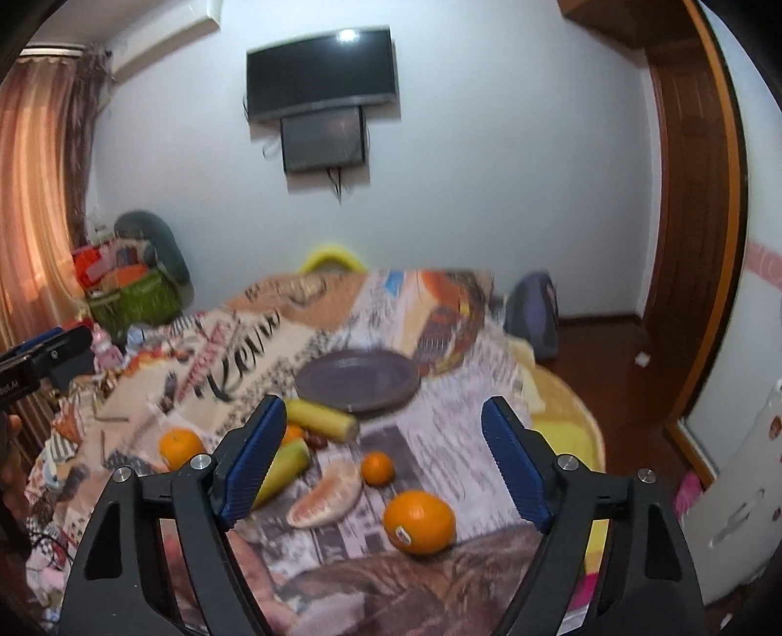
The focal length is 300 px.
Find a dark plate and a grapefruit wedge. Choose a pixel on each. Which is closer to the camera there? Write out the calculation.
Dark plate: at (359, 379), depth ≈ 48.7 cm
Grapefruit wedge: at (326, 493), depth ≈ 27.4 cm
Depths: 27.4 < 48.7
Closer: grapefruit wedge
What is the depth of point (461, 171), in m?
1.336
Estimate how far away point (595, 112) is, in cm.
109.6
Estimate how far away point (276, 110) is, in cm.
112.9
